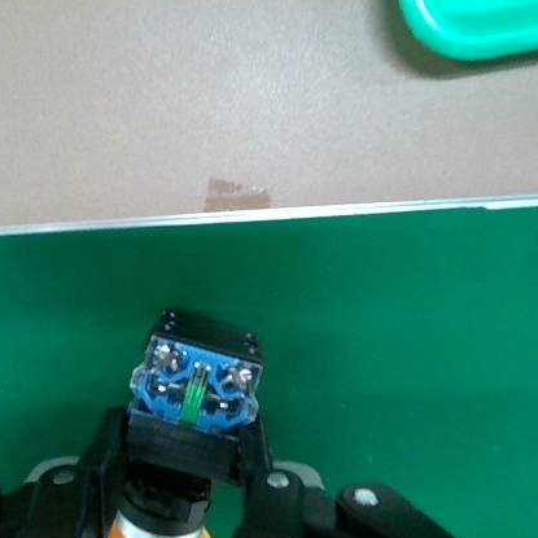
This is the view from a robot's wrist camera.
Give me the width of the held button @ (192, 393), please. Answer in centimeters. It measures about 3.4 centimeters.
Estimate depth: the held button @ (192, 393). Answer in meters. I'd say 0.142 meters.
